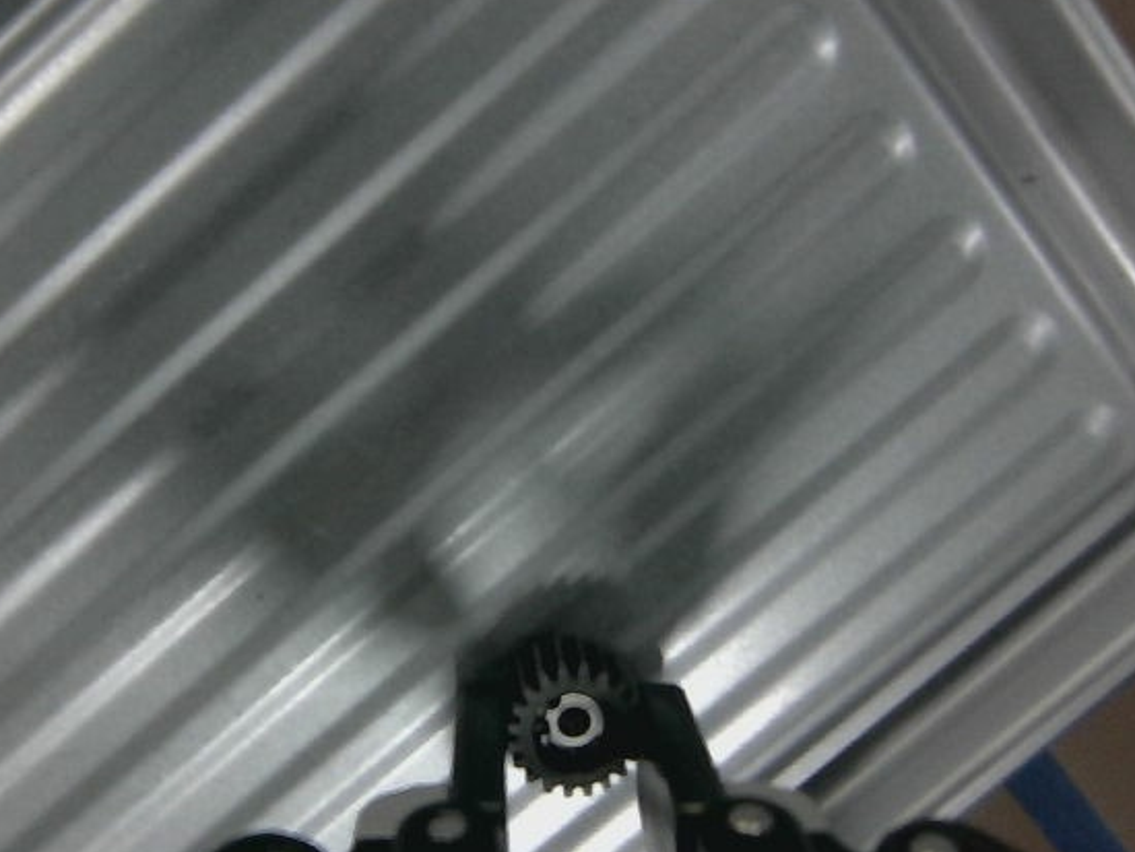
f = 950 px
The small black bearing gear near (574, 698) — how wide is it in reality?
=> 0.018 m
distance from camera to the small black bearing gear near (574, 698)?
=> 0.145 m
